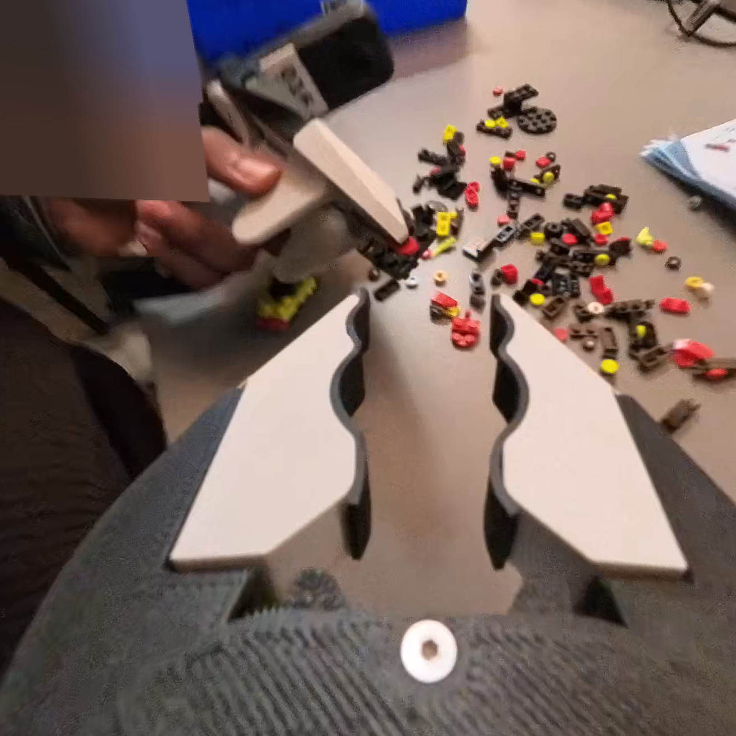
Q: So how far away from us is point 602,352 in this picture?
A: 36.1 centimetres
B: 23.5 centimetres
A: B
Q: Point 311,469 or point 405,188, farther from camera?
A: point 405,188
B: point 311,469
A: A
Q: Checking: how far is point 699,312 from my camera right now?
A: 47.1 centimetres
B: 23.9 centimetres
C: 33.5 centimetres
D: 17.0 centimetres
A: B
